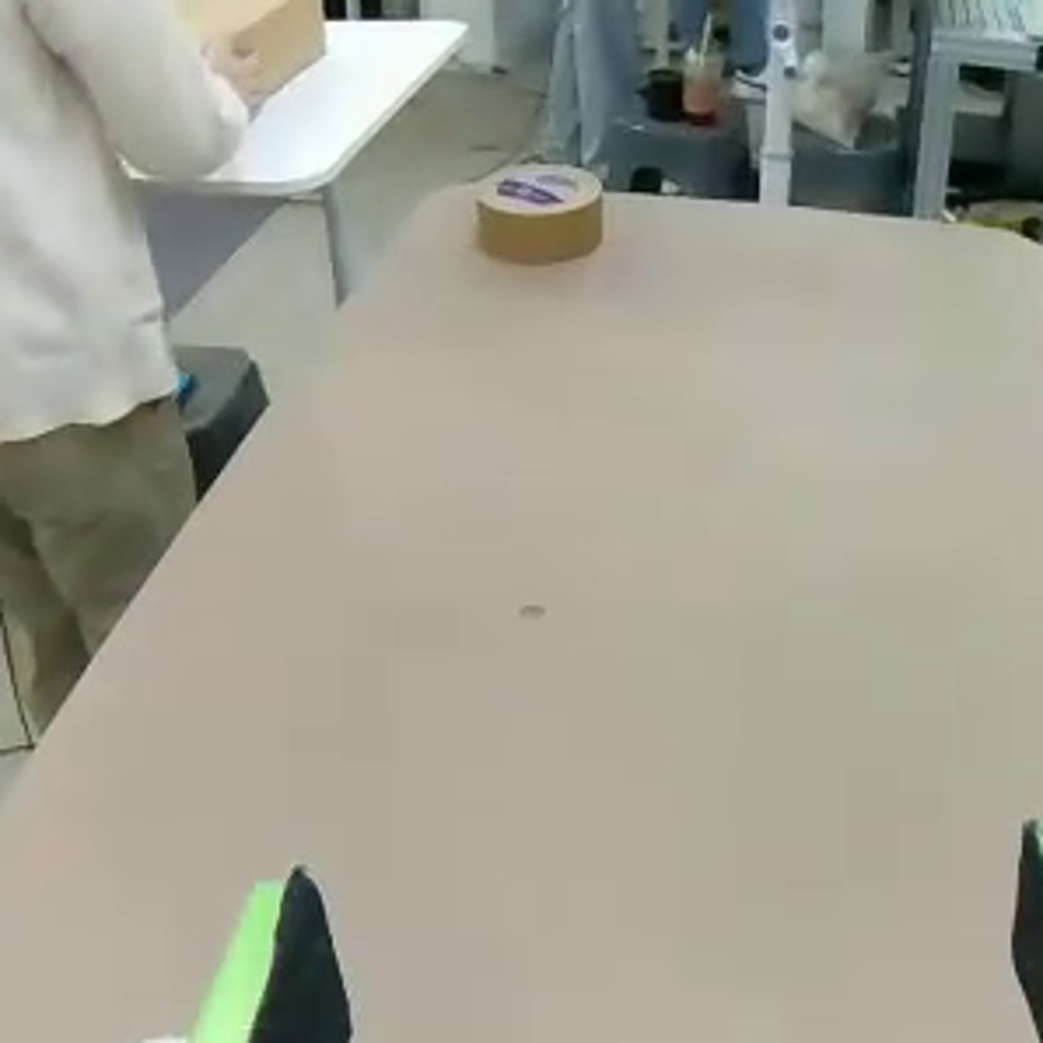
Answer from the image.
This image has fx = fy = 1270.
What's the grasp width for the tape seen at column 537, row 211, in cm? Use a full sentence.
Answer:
The physical width of the tape seen at column 537, row 211 comes out to 10.4 centimeters.
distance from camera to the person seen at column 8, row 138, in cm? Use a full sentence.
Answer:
The estimated depth of the person seen at column 8, row 138 from the camera is 98.7 centimeters.
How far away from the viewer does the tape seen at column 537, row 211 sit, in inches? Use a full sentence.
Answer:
The depth of the tape seen at column 537, row 211 is 41.4 inches.
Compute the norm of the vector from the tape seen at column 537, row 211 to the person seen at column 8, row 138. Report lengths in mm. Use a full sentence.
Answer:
The distance separating the tape seen at column 537, row 211 and the person seen at column 8, row 138 is roughly 461 millimeters.
